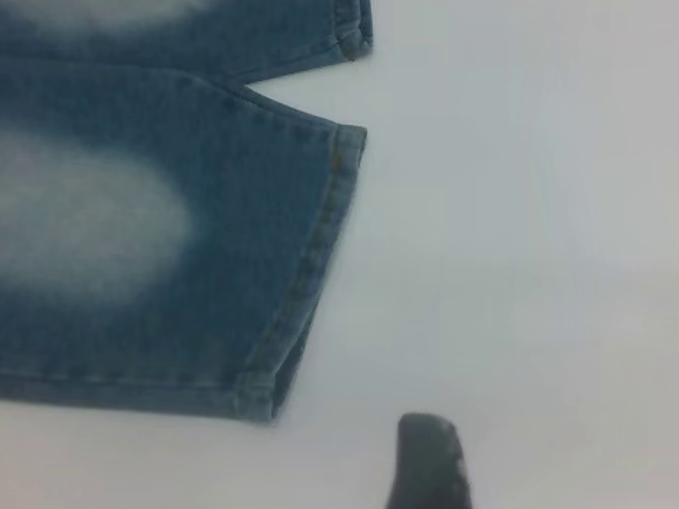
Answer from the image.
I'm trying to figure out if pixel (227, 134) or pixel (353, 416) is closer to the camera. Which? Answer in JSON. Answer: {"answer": "pixel (353, 416)"}
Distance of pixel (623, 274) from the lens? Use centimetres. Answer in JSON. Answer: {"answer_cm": 47.3}
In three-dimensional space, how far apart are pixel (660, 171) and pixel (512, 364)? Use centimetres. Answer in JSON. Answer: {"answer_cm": 15.1}
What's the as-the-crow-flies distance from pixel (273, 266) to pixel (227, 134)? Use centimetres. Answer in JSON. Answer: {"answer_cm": 9.7}
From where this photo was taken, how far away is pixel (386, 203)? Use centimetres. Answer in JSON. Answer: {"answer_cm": 50.6}
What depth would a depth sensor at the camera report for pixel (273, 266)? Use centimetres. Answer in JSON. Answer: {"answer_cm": 48.2}
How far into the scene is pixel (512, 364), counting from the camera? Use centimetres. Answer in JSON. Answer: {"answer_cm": 44.9}
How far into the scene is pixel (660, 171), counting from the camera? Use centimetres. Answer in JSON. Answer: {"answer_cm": 50.7}
